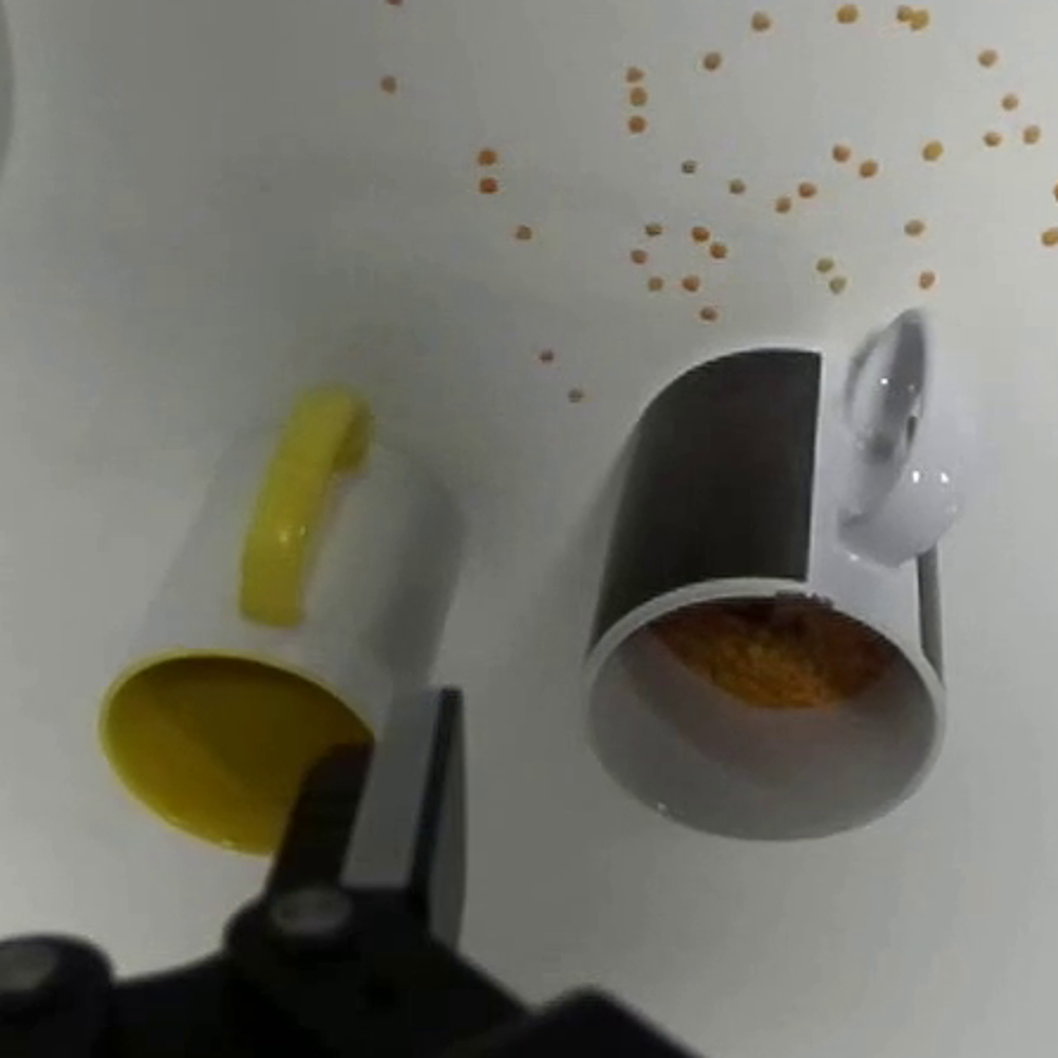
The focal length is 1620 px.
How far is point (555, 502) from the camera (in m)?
0.49
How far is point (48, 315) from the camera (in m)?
0.47
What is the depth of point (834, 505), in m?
0.39
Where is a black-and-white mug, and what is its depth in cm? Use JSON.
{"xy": [763, 692], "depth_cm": 44.6}
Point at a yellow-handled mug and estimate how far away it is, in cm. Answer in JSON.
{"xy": [301, 604], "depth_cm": 41.2}
